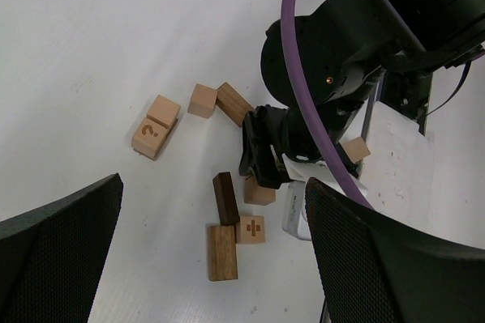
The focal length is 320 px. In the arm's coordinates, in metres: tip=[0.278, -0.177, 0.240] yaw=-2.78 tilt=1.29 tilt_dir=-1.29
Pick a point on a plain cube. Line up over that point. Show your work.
Plain cube: pixel (203, 102)
Going straight down, the gripper lands at: (163, 238)
Error right in the image ≈ 0.032 m
Error up in the image ≈ 0.164 m
Image right, in the arm's axes = (cos(yaw), sin(yaw)) = (cos(-2.78), sin(-2.78)) = (-0.935, -0.354)
Image up, in the arm's axes = (-sin(yaw), cos(yaw)) = (0.354, -0.935)
Move = error right × image right + error up × image up = 0.032 × (-0.935, -0.354) + 0.164 × (0.354, -0.935) = (0.028, -0.165) m
New position = tip + move = (0.278, -0.177) + (0.028, -0.165) = (0.306, -0.342) m
Distance to move = √(0.028² + (-0.165)²) = 0.167 m
Already lined up (within 0.02 m)? 0.167 ≥ 0.02, so no
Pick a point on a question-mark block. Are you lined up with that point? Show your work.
Question-mark block: pixel (148, 139)
Going straight down, the gripper lands at: (163, 238)
Error right in the image ≈ -0.029 m
Error up in the image ≈ 0.099 m
Image right, in the arm's axes = (cos(yaw), sin(yaw)) = (cos(-2.78), sin(-2.78)) = (-0.935, -0.354)
Image up, in the arm's axes = (-sin(yaw), cos(yaw)) = (0.354, -0.935)
Move = error right × image right + error up × image up = -0.029 × (-0.935, -0.354) + 0.099 × (0.354, -0.935) = (0.062, -0.082) m
New position = tip + move = (0.278, -0.177) + (0.062, -0.082) = (0.340, -0.259) m
Distance to move = √(0.062² + (-0.082)²) = 0.103 m
Lined up (within 0.02 m)? 0.103 ≥ 0.02, so no
